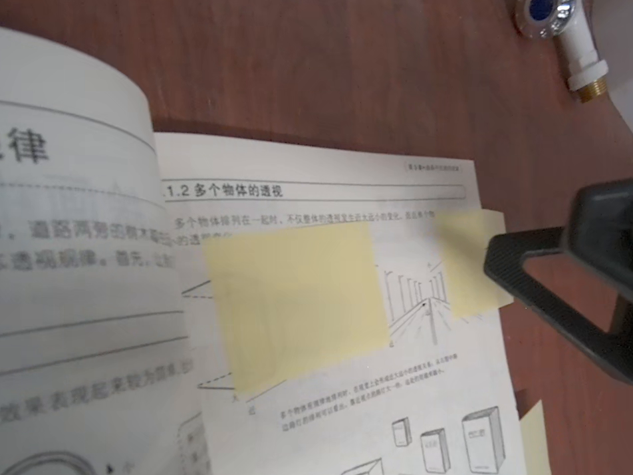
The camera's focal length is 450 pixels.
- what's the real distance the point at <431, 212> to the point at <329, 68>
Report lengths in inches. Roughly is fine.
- 3 in
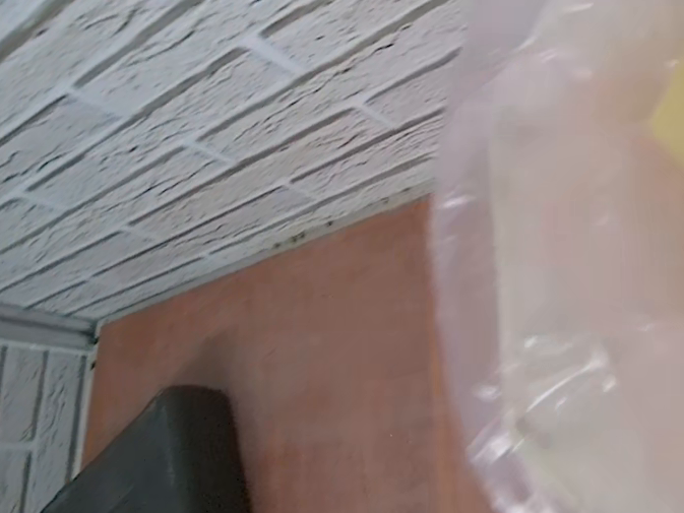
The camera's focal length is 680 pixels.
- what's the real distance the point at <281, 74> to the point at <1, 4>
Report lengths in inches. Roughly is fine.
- 6 in
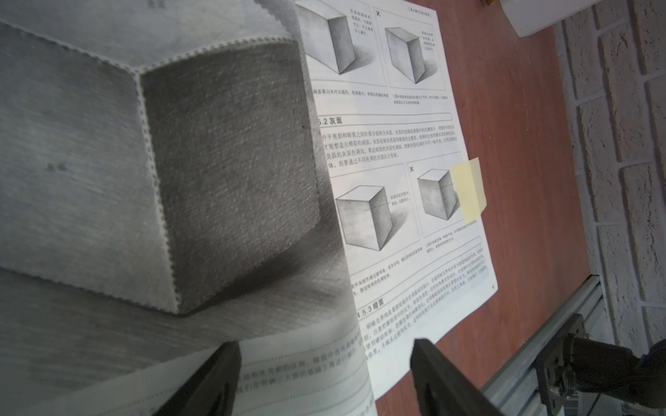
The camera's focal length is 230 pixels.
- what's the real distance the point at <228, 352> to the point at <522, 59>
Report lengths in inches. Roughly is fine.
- 21 in
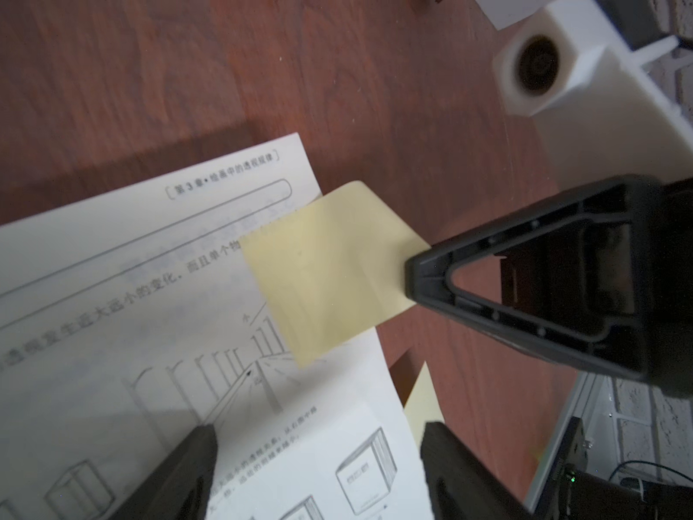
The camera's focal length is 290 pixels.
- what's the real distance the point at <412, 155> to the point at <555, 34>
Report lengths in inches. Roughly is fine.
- 4 in
